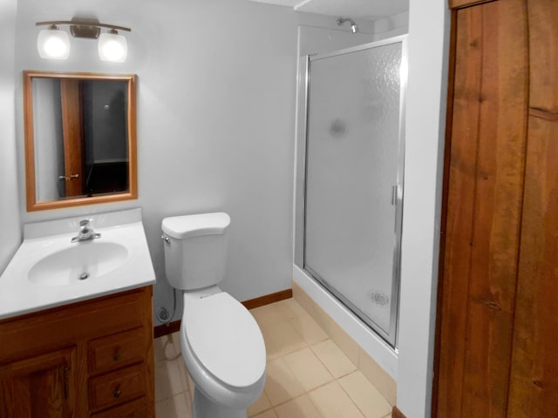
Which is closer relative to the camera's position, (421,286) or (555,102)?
(555,102)

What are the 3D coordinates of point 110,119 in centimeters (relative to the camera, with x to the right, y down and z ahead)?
(-87, -46, 190)

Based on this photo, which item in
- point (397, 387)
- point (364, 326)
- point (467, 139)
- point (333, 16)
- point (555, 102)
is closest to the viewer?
point (555, 102)

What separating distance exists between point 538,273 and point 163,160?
1799 mm

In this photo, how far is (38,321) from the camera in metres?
1.25

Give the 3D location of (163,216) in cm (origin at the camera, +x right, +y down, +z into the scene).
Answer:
(-67, 4, 214)

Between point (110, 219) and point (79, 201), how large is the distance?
0.56 feet

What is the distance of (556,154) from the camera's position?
1.04 m

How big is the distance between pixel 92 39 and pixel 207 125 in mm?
698

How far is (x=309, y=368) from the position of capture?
2.05 meters

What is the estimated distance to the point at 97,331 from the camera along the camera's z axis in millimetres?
1360

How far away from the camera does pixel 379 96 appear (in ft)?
6.40

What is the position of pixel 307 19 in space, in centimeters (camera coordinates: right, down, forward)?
(18, -122, 237)

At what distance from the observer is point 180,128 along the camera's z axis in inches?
82.6

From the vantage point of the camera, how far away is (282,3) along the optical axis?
2217mm

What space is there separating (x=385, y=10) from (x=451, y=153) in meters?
1.50

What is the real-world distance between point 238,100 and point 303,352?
156 centimetres

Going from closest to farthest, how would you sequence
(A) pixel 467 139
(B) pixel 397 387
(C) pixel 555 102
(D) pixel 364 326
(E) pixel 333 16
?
(C) pixel 555 102 < (A) pixel 467 139 < (B) pixel 397 387 < (D) pixel 364 326 < (E) pixel 333 16

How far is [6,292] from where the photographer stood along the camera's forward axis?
50.4 inches

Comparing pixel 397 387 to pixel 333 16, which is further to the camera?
pixel 333 16

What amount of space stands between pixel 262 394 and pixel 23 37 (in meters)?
2.04

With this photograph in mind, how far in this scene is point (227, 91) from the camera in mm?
2191
